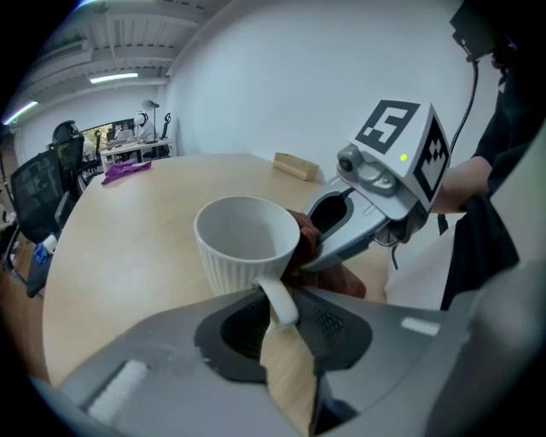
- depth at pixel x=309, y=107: 62 centimetres.
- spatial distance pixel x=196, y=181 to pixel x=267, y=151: 70 centimetres.
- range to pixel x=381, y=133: 8 centimetres.
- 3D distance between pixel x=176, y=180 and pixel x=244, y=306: 45 centimetres.
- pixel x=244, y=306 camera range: 7 centimetres.
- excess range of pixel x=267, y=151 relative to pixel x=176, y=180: 56 centimetres.
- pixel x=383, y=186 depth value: 8 centimetres.
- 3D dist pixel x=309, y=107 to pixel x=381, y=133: 83 centimetres.
